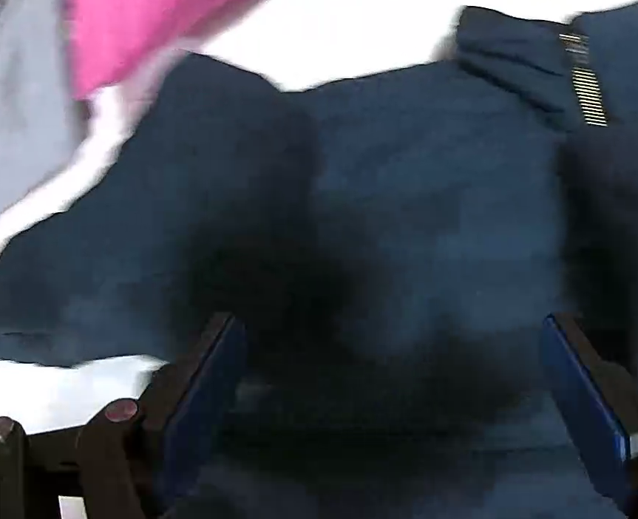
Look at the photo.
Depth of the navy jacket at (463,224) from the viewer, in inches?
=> approximately 8.4 in
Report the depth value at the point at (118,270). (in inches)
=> approximately 7.4 in
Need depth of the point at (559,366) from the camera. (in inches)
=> approximately 3.8 in
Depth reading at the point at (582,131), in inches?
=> approximately 8.6 in
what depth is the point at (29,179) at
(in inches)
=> approximately 16.3 in
